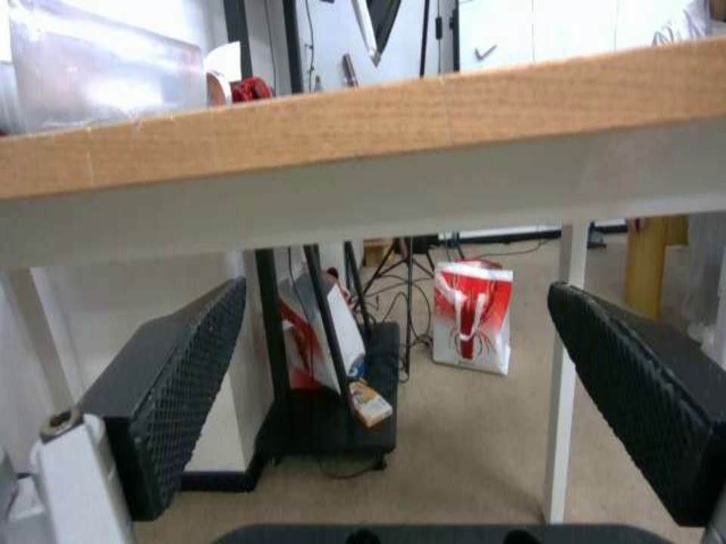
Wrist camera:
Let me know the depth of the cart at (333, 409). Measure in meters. 1.192 meters
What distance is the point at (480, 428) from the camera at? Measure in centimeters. 117.4 centimeters
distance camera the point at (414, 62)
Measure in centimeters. 260.4 centimeters
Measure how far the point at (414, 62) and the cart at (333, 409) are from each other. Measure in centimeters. 209.1 centimeters
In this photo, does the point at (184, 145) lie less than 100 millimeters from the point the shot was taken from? no
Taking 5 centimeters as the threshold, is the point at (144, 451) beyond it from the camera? yes
